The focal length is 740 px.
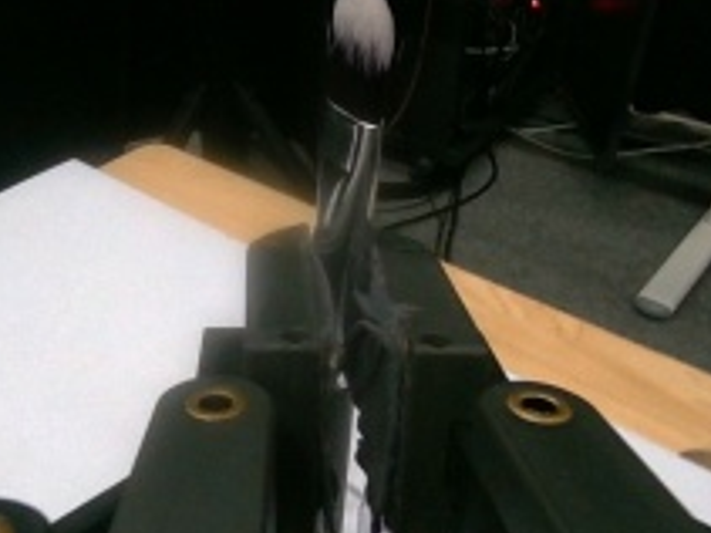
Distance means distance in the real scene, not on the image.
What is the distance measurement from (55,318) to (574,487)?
0.463 m

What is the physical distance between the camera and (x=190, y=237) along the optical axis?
0.554 metres

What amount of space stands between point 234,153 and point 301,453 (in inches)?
65.88

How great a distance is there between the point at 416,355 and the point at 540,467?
0.055 feet

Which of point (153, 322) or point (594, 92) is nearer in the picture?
point (153, 322)

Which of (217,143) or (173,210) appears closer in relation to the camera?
(173,210)

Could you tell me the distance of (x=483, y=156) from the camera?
1948mm

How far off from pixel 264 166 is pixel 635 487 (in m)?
1.715

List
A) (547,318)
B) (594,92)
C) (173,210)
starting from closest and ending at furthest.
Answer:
(547,318), (173,210), (594,92)

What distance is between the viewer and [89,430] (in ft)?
1.311

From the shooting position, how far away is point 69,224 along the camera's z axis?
22.06 inches

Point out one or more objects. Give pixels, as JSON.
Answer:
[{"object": "slim black-handled makeup brush", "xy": [352, 143]}]

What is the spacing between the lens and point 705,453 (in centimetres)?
43.7

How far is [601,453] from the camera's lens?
0.222 ft

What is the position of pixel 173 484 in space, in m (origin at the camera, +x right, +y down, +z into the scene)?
(-0.015, 0.018, 0.060)

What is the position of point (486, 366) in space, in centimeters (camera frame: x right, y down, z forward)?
(1.3, 1.0, 7.9)

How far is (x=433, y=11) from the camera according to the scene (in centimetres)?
153.8

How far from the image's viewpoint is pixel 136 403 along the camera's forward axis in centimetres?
41.7
